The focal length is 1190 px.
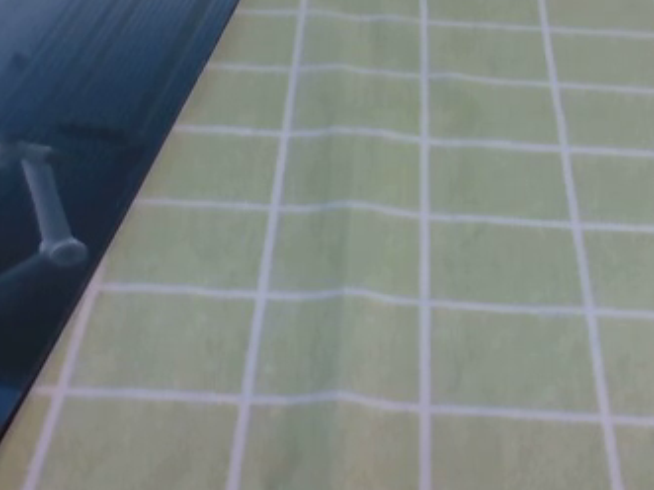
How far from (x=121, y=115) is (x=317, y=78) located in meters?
0.07

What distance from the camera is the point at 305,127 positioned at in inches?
16.26

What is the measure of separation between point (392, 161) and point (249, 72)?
0.07 meters

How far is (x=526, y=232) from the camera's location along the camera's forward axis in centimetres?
37.5

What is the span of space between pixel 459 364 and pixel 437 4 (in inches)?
7.86

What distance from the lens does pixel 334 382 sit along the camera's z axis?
0.32 metres

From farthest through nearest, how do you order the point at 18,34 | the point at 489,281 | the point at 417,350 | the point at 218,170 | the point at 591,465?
the point at 18,34, the point at 218,170, the point at 489,281, the point at 417,350, the point at 591,465

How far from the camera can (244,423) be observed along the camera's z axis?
313mm

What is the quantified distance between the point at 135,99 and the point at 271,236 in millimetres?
84

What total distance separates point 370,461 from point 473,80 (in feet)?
0.60

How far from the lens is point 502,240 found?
1.220ft

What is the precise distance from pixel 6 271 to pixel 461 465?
0.465ft

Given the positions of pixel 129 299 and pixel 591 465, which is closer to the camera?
pixel 591 465

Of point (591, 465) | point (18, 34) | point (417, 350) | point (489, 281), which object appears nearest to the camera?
point (591, 465)

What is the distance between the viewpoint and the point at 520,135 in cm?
41.5

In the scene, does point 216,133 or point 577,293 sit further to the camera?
point 216,133

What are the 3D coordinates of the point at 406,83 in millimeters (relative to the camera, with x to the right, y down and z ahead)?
(29, -59, 437)

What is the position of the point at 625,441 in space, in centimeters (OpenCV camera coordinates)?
(7.8, 5.2, 31.2)

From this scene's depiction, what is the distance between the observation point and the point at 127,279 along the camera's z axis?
1.155 feet

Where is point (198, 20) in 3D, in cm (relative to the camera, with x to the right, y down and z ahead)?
(-4.9, -8.6, 46.1)

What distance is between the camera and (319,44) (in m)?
0.45

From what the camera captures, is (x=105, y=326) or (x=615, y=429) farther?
(x=105, y=326)

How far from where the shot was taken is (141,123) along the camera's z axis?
0.41 m
